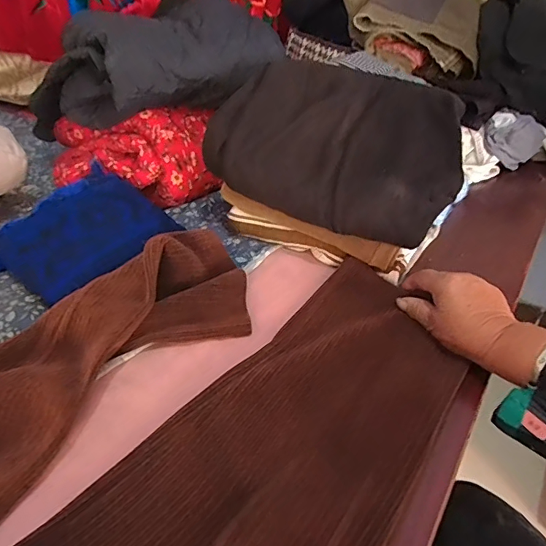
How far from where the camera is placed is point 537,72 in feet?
2.69

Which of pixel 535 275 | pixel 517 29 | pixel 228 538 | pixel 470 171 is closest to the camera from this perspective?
pixel 228 538

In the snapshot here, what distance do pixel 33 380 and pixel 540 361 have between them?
41.5cm

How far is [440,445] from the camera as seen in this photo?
368mm

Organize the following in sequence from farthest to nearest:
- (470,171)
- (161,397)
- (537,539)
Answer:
(470,171) > (537,539) > (161,397)

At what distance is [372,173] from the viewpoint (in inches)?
18.97

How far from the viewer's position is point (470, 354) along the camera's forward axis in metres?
0.42

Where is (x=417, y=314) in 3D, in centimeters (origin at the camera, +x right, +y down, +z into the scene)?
(15.1, 4.3, 47.8)

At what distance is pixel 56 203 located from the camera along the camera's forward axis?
56.8 centimetres

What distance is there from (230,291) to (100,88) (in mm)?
347

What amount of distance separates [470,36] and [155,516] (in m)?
0.95

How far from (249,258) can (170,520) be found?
12.23 inches

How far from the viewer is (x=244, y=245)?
0.58 metres

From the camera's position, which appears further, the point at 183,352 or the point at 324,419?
the point at 183,352

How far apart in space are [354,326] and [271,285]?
0.350ft

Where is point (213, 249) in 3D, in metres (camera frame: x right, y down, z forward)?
(-0.068, -0.027, 0.529)

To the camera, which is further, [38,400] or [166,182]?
[166,182]

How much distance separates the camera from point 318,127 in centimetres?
51.0

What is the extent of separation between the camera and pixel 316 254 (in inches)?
22.52

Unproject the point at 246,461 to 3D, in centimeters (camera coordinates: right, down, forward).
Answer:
(-2.0, 14.7, 35.8)

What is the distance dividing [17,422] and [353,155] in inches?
15.57

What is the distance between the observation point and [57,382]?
36.3 cm

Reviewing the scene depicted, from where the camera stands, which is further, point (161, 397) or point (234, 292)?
point (234, 292)
